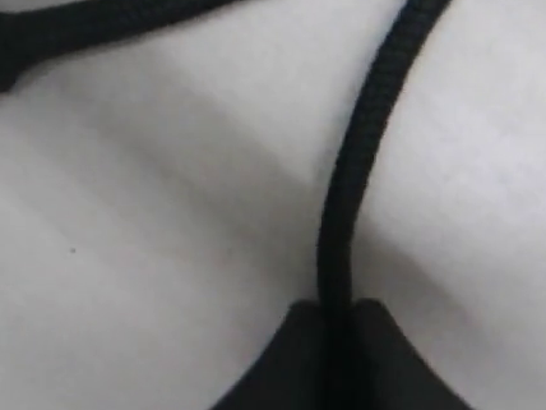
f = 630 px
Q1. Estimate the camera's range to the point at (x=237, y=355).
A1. 13.7 cm.

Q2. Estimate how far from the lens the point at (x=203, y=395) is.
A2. 14.0 cm.

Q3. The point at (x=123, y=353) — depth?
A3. 13.9 cm.

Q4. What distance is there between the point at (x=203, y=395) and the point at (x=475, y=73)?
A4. 8.9 cm.

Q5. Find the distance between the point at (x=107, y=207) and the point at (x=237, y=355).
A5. 4.2 cm.

